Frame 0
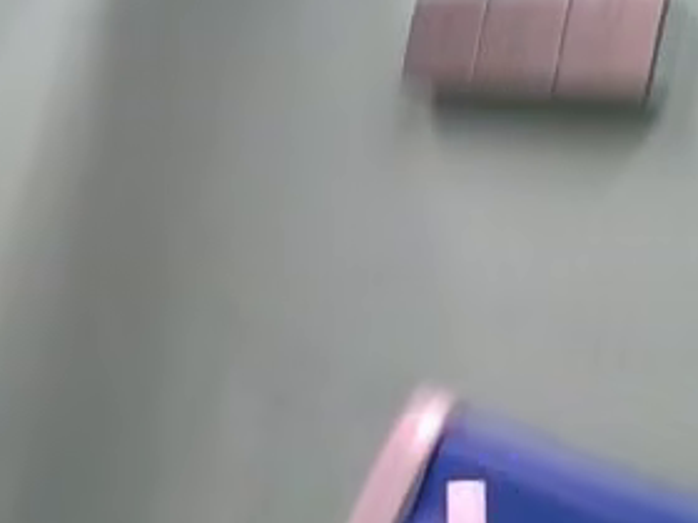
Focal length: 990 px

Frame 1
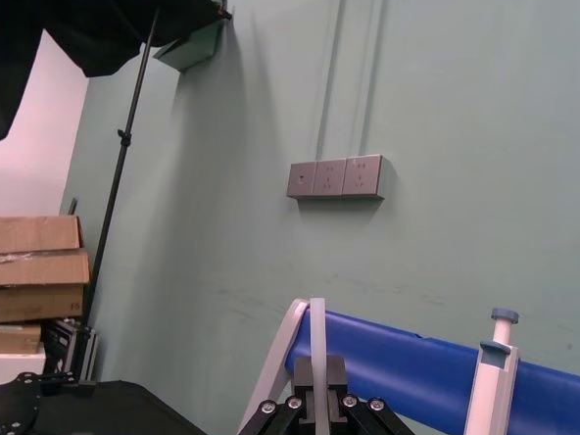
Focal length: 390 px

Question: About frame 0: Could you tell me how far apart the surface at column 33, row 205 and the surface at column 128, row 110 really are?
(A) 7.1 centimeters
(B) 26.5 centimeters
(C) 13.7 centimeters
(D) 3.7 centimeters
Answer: (B) 26.5 centimeters

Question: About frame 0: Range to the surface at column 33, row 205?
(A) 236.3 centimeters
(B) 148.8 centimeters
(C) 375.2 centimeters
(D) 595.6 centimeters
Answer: (B) 148.8 centimeters

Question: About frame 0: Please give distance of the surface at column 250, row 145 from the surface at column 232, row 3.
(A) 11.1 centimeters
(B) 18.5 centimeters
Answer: (B) 18.5 centimeters

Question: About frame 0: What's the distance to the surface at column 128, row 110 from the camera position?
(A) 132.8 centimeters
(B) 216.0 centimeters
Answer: (A) 132.8 centimeters

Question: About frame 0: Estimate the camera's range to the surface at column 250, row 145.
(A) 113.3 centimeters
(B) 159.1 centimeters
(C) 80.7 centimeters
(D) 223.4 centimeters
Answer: (A) 113.3 centimeters

